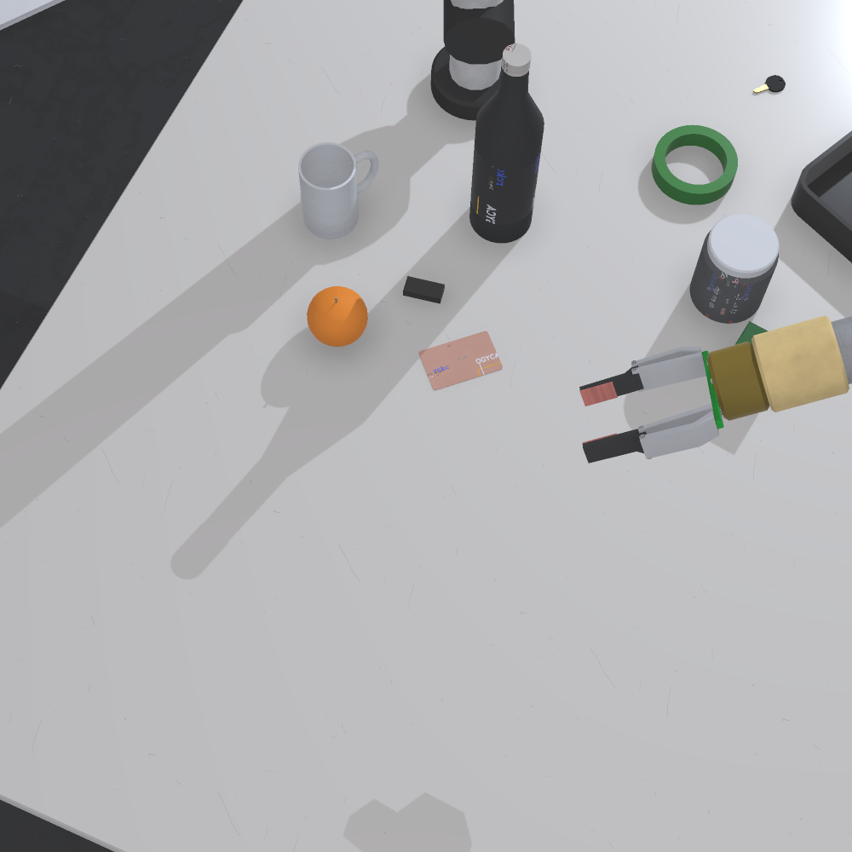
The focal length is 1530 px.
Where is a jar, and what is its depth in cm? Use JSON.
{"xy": [734, 268], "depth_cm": 169.8}
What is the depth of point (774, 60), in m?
1.971
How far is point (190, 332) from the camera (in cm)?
178.4
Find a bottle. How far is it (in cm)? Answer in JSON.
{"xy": [507, 154], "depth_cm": 168.3}
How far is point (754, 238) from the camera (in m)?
1.715
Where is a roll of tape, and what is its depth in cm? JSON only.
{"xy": [699, 140], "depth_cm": 189.9}
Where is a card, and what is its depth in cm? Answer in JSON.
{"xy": [460, 360], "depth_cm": 177.1}
